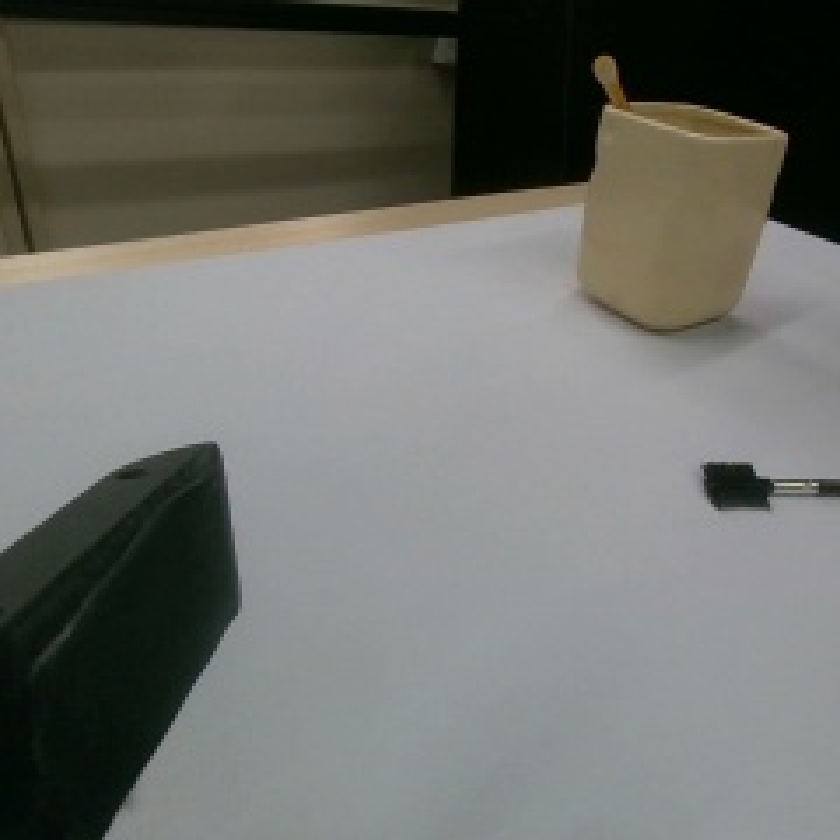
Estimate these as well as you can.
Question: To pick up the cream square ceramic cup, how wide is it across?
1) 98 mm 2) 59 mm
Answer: 1

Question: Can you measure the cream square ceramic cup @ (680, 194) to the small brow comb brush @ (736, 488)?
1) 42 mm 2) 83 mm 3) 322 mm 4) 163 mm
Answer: 4

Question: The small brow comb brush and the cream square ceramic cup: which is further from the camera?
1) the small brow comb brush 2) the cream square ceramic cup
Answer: 2

